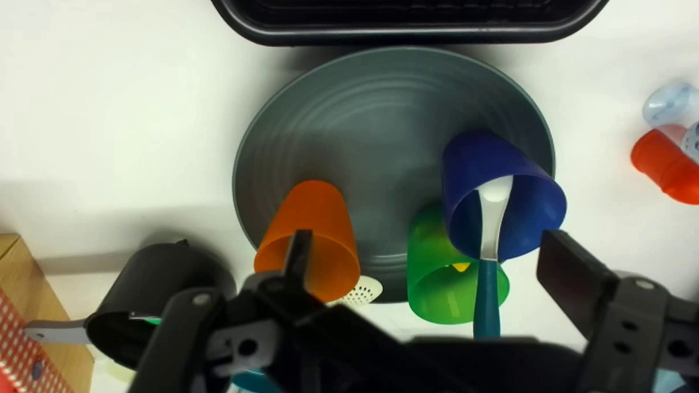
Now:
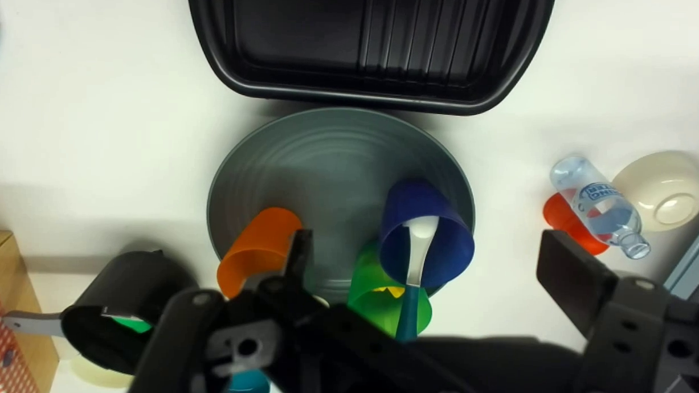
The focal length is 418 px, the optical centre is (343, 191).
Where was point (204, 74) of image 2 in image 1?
[211, 26]
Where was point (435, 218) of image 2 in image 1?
[510, 176]
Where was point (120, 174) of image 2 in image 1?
[128, 158]
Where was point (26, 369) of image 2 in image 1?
[59, 378]
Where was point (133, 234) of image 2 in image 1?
[152, 225]
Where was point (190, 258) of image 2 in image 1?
[220, 246]
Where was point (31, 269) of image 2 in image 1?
[47, 271]
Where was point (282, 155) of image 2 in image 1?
[314, 117]
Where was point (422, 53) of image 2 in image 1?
out of view
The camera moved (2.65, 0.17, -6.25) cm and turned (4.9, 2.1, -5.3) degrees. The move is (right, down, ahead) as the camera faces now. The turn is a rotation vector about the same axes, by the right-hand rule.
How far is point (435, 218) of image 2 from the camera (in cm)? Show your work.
In image 1: (510, 176)
Lens distortion: small
With the camera's turn undone = (510, 176) rotated by (-4.9, -2.1, 5.3) degrees = (492, 226)
Shift in x = 492 − 435 = 57 px
Pixels from centre = 492 − 343 = 149 px
Depth = (focal length × move right − pixels from centre × move ahead) / shift = (418 × 2.65 − 149 × (-6.25)) / 57 = (1107.7 − (-931.25)) / 57 = 2038.95 / 57 = 35.8 cm
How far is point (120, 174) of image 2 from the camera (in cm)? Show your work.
In image 1: (128, 158)
Lens distortion: small
With the camera's turn undone = (128, 158) rotated by (-4.9, -2.1, 5.3) degrees = (112, 173)
Shift in x = 112 − 120 = -8 px, too small to triangulate
Depth ≈ 40.2 cm
